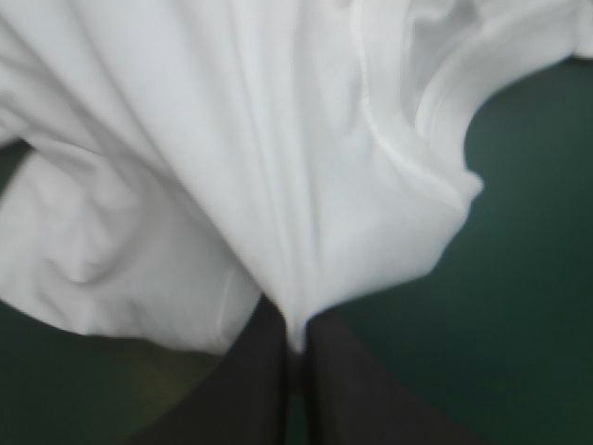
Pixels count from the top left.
Q1. how far between the point at [485, 224] and the point at [413, 340]
(Unit: inches) Just the number.
A1. 2.6

Q2. Could you estimate how far the point at [372, 307] is from the camera (inches)? Just the number.
A2. 9.0

Q3. What's the z-distance of the point at [589, 378] from the camera (inches)? Just the number.
A3. 9.1

Q4. Quick one: depth of the point at [543, 110] (inches)? Just the number.
A4. 8.8

Q5. Is the point at [485, 224] at a shallower depth than the point at [380, 393]? Return a boolean.
A5. false

Q6. Along the viewing direction, how far away is the point at [413, 340] (inches)? Just the number.
A6. 9.1

